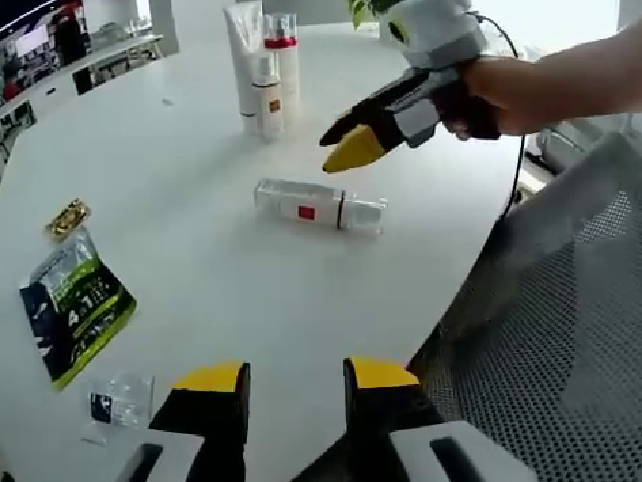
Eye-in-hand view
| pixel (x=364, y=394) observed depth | 8.3 centimeters. |
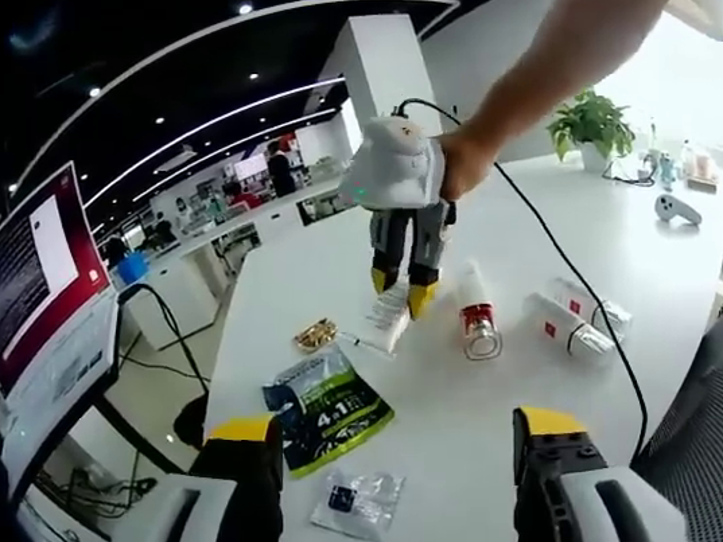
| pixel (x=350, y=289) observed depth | 50.0 centimeters. |
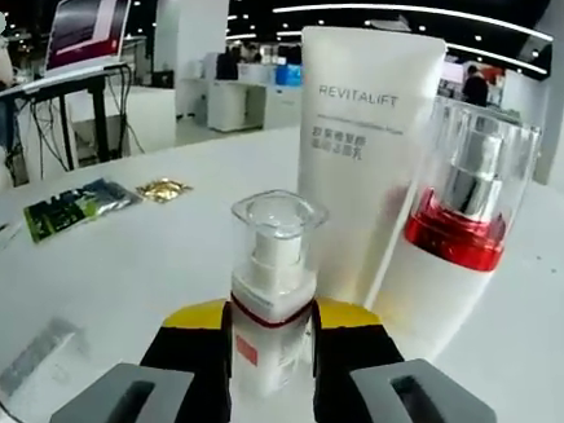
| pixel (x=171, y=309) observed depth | 19.0 centimeters. |
